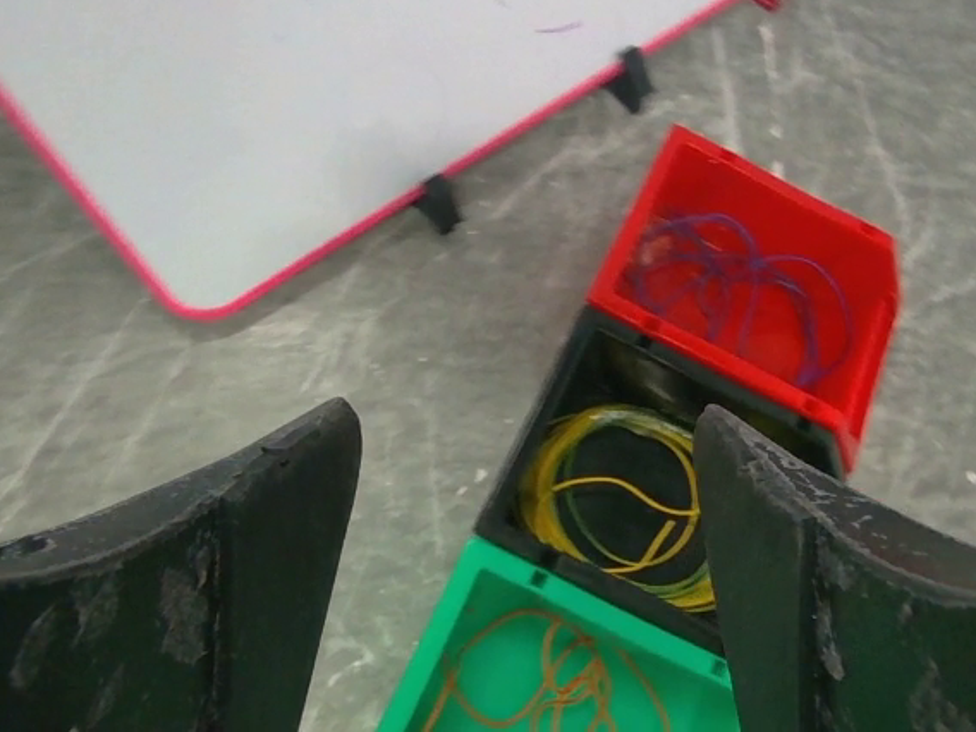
(1) Which direction, left or right, aligns the end effector with the red square plastic bin at (782, 320)?
Solution: right
(2) What lateral correction lines the TCP up with the adjoining black bin at (619, 370)?
Solution: 1.5 inches right
(3) If the end effector travels 4 inches straight along where it's pointed, does it stop short of the adjoining black bin at (619, 370)? True or false?
Solution: true
(4) how much further does the gripper need to advance to be level with the red square plastic bin at (782, 320)
Solution: 8.5 inches
